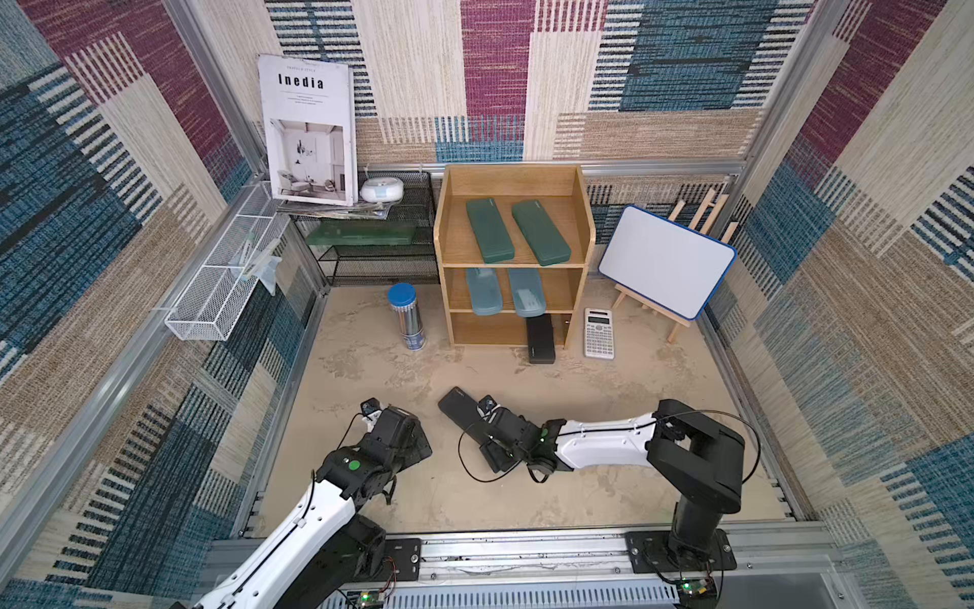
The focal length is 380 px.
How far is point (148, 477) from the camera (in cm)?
63.8
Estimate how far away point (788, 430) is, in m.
0.87
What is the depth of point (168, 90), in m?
0.69
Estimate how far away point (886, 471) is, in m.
0.66
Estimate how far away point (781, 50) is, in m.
0.79
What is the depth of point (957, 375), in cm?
54.9
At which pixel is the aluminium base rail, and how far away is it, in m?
(382, 564), 0.735 m
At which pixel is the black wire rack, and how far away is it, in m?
(343, 265), 1.202 m
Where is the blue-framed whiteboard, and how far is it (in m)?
(682, 269), 0.934 m
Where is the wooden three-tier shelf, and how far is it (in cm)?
(515, 242), 85.3 cm
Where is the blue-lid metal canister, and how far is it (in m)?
(402, 295), 0.935 m
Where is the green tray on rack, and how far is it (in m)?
(327, 232), 1.008 m
